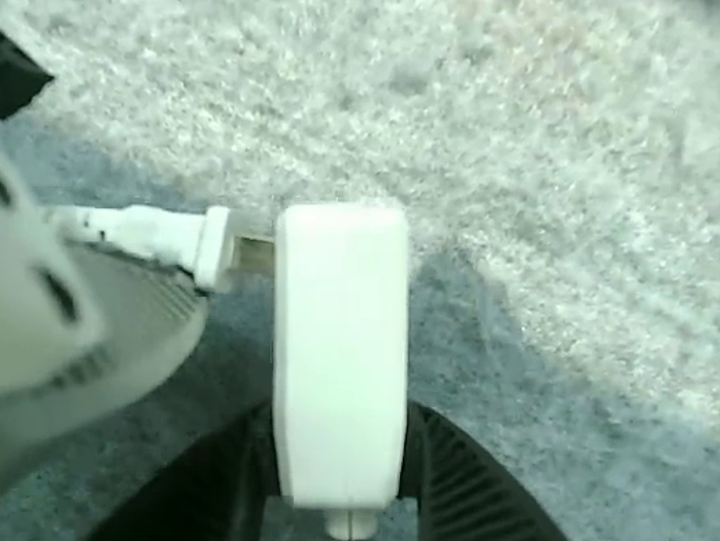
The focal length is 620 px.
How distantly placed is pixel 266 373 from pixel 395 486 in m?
0.070

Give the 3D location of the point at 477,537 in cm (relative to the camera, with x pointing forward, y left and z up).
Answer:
(8.5, -1.6, -3.6)

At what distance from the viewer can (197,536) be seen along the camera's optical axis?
8.1 centimetres

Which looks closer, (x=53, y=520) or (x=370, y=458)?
(x=370, y=458)

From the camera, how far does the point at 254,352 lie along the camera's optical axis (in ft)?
0.544

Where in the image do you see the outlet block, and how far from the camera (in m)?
[340,344], 0.104 m

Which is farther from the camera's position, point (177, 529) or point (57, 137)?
point (57, 137)

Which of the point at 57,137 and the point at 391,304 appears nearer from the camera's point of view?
the point at 391,304

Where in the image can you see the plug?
(157, 233)

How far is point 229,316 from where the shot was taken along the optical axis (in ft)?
0.539

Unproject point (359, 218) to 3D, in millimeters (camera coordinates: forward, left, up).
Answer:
(106, 0, 9)

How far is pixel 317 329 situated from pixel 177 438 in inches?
3.41

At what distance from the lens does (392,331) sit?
105 millimetres

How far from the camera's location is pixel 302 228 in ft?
0.347

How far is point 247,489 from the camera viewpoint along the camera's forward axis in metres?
0.092

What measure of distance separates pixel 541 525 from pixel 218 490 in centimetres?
4.6

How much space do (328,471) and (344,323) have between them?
0.025 metres

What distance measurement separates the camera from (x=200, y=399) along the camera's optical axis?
0.168 meters

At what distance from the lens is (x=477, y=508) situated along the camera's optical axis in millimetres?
90
